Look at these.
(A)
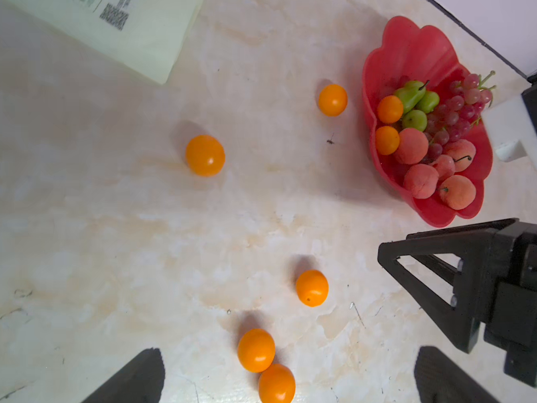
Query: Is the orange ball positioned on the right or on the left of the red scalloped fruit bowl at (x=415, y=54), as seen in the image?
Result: left
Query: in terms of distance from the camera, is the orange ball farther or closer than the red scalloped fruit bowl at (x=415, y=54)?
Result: closer
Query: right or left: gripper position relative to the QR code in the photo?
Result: right
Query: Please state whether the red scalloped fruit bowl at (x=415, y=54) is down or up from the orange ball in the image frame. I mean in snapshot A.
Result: up
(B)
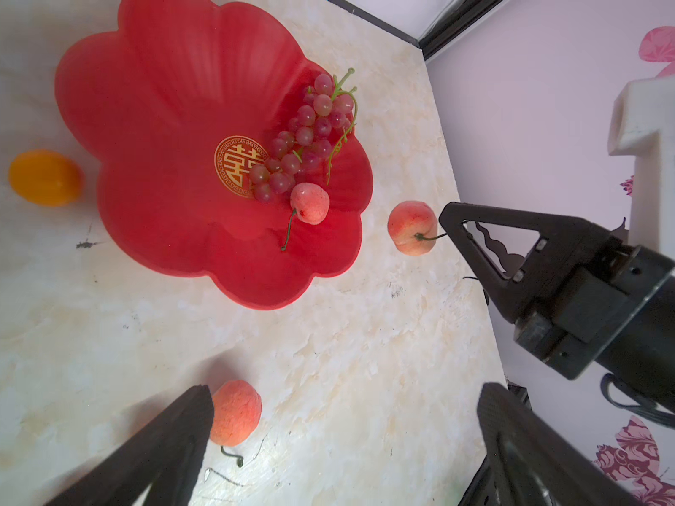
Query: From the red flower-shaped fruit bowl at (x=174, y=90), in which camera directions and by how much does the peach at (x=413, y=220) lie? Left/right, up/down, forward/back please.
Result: right: 19.6 cm / down: 10.2 cm / back: 1.3 cm
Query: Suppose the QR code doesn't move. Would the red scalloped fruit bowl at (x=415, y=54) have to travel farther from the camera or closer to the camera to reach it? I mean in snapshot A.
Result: closer
